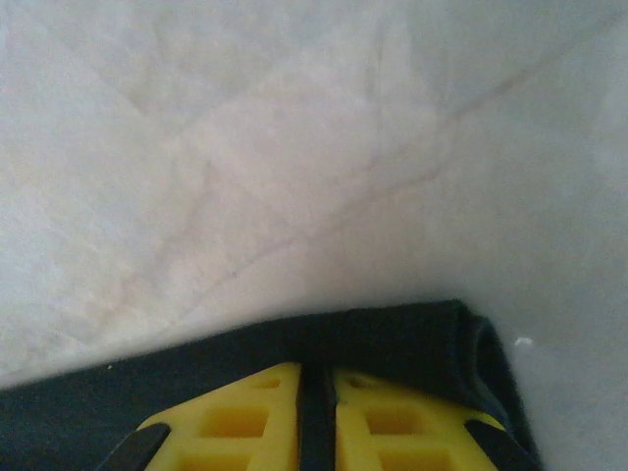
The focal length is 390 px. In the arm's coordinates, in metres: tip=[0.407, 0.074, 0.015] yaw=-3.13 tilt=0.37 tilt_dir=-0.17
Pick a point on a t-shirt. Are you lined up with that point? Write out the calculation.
T-shirt: at (392, 343)
Where the gripper would land: (315, 382)
Gap right in the picture ≈ 0.017 m
Gap up in the picture ≈ 0.018 m
Picture right, in the arm's axes = (cos(yaw), sin(yaw)) = (cos(-3.13), sin(-3.13)) = (-1.000, -0.012)
Picture up, in the arm's axes = (-sin(yaw), cos(yaw)) = (0.012, -1.000)
Move = gap right · picture right + gap up · picture up = 0.017 · (-1.000, -0.012) + 0.018 · (0.012, -1.000) = (-0.017, -0.018) m
Target = tip + move = (0.407, 0.074) + (-0.017, -0.018) = (0.390, 0.056) m
Length of the move = √((-0.017)² + (-0.018)²) = 0.025 m
Lined up (within 0.02 m)? 0.025 ≥ 0.02, so no
